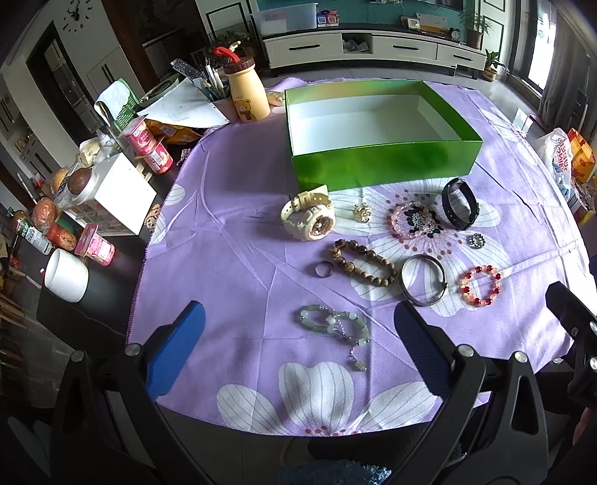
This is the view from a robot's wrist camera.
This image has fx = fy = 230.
Query: If I poke the left side of the black watch located at 457,184, as seen in the image, does it move closer to the cream watch located at 318,221? Return JSON.
Result: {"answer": "no"}
Query: If a cursor that belongs on the cream watch located at 318,221 sat on the black watch located at 457,184 instead, which way would it be off, left or right? Return JSON.
Result: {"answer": "right"}
